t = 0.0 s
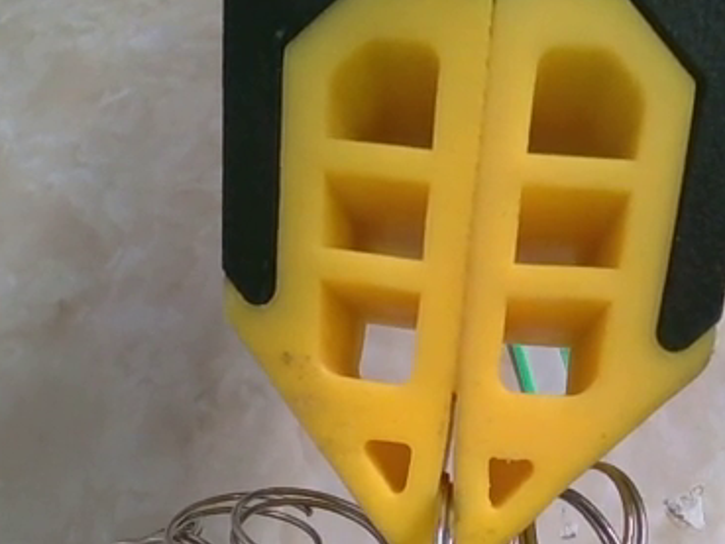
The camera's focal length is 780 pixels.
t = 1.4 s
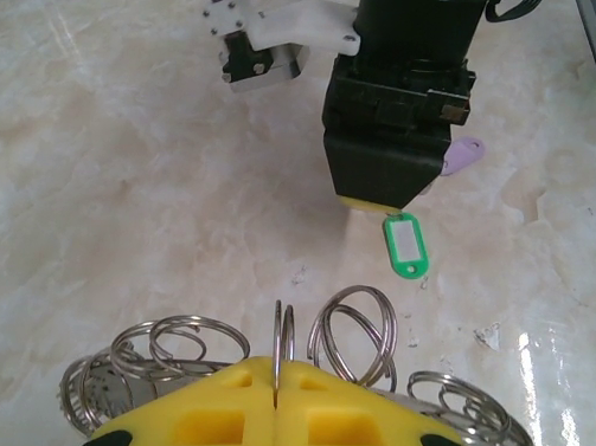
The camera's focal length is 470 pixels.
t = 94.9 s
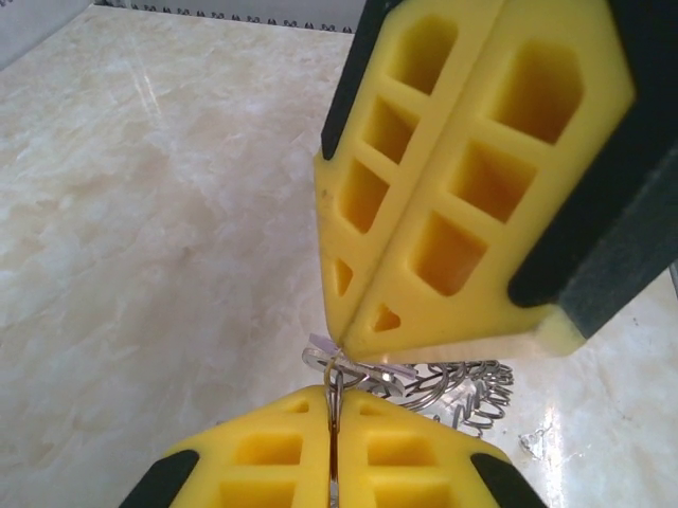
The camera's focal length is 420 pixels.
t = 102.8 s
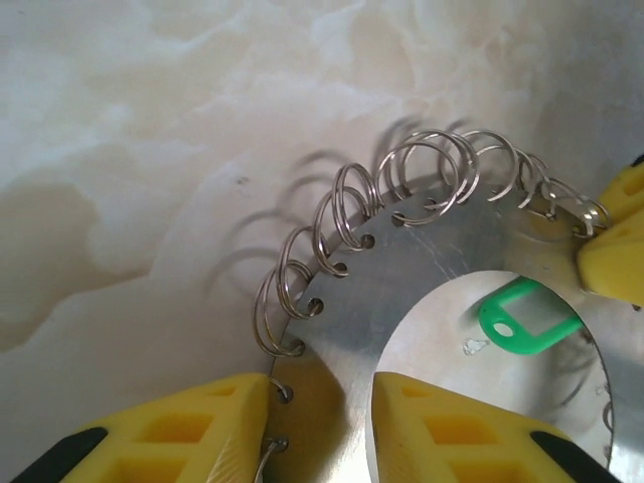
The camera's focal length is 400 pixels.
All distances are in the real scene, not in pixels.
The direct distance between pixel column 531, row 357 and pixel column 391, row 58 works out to 12 centimeters.
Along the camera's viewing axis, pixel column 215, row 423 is 7 centimeters out.
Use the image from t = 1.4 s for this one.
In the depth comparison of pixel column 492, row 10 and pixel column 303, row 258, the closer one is pixel column 492, row 10.
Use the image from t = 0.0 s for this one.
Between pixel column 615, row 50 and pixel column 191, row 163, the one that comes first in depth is pixel column 615, row 50.
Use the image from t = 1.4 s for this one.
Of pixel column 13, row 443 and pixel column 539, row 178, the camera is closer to pixel column 13, row 443.
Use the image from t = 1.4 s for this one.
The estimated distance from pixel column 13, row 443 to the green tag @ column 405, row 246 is 26 centimeters.
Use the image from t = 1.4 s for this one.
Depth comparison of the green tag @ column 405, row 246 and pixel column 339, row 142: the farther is the green tag @ column 405, row 246.
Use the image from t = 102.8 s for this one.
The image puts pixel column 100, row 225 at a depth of 8 centimeters.
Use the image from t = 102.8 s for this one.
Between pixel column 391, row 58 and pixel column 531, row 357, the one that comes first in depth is pixel column 391, row 58.
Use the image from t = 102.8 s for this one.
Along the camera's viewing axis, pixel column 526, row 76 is 14 centimeters out.
